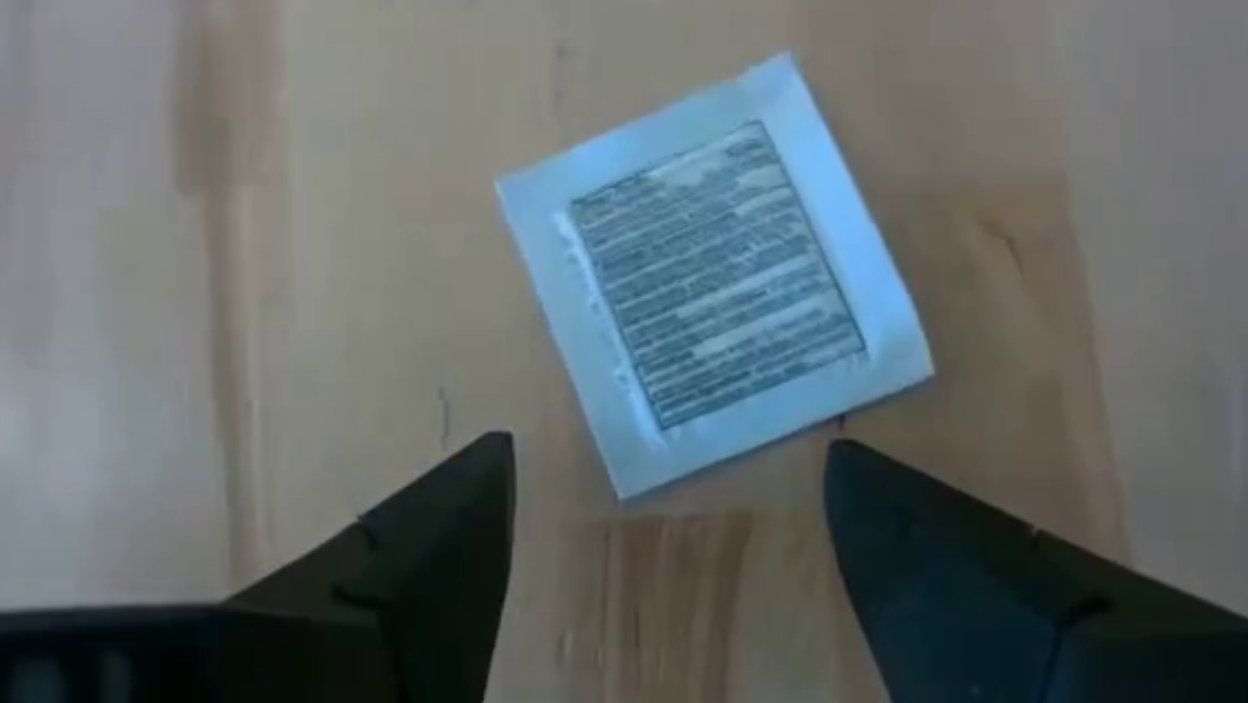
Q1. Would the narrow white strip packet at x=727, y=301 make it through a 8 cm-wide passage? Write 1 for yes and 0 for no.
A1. 1

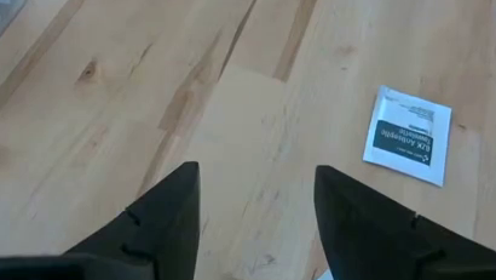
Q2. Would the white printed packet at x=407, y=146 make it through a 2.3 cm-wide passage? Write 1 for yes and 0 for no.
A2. 0

